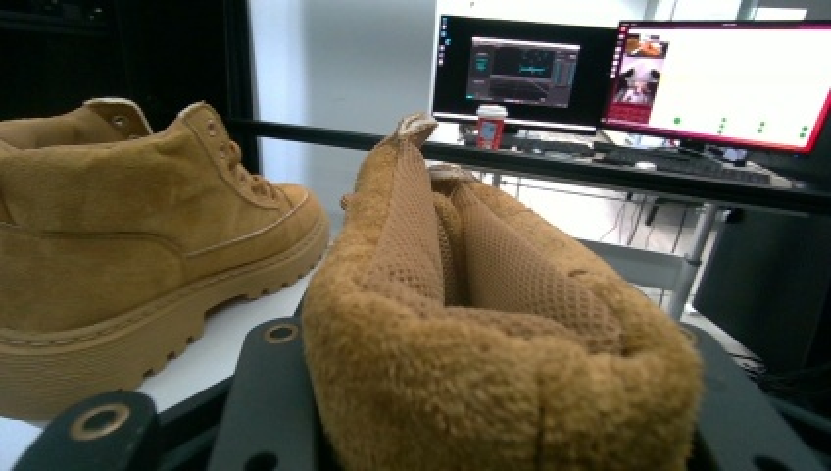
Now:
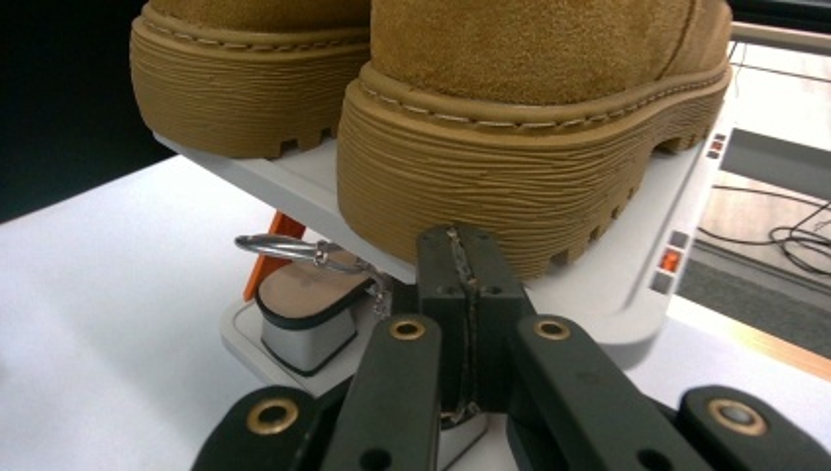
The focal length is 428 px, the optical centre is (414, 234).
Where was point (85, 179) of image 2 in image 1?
out of view
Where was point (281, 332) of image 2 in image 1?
out of view
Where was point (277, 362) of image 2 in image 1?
out of view
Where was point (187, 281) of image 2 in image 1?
out of view
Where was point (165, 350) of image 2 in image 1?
out of view
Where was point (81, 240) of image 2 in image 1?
out of view
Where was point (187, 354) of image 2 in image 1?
out of view
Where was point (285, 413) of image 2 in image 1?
on the gripper
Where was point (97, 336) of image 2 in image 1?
out of view
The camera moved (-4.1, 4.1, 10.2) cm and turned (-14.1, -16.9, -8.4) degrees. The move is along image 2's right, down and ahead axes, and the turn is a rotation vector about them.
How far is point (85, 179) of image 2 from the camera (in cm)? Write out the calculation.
Same point in image 1: out of view, so can't triangulate
Depth by eye ≈ 81.1 cm
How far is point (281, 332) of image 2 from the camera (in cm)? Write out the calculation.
Same point in image 1: out of view, so can't triangulate
Depth by eye ≈ 26.5 cm
